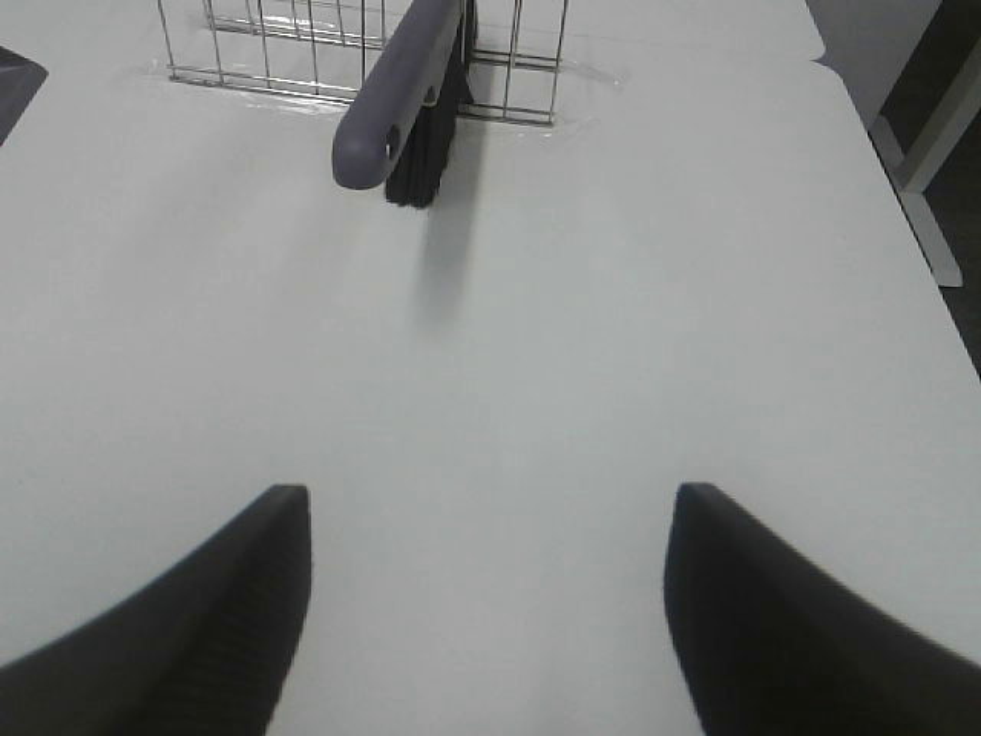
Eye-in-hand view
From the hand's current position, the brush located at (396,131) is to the left.
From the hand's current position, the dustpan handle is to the left.
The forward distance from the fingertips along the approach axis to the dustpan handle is 31 centimeters.
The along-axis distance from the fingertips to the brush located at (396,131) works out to 28 centimeters.
